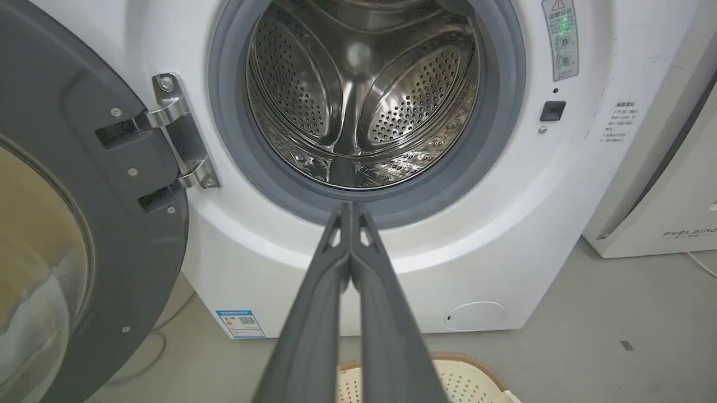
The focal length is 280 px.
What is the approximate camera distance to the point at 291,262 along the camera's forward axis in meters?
0.42

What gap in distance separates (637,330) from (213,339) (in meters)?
0.93

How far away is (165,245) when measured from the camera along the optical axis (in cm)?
30.7

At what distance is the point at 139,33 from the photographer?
0.812 feet

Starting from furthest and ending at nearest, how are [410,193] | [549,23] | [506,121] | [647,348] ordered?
[647,348] > [410,193] > [506,121] > [549,23]

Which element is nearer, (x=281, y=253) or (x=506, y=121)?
(x=506, y=121)

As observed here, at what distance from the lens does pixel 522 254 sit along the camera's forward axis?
407mm

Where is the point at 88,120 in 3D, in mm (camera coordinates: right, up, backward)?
(-224, 63, -221)

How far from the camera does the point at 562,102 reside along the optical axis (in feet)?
0.95

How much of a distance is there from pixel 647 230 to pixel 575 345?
1.100ft

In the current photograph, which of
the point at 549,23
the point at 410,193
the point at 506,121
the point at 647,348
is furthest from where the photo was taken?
the point at 647,348

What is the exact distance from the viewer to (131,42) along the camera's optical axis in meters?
0.25

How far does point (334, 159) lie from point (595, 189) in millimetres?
556

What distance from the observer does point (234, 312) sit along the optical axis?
1.668 feet

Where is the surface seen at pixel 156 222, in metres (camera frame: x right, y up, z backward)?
(-0.214, -0.030, -0.291)

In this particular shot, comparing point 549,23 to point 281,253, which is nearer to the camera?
point 549,23

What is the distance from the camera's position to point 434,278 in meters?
0.44

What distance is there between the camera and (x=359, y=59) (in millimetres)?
623

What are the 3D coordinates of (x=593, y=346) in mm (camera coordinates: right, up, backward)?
(486, -311, -534)

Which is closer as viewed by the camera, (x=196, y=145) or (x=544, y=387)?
(x=196, y=145)

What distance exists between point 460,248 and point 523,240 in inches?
3.44

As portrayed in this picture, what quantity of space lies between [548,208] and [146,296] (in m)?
0.51

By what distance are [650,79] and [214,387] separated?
2.646 ft
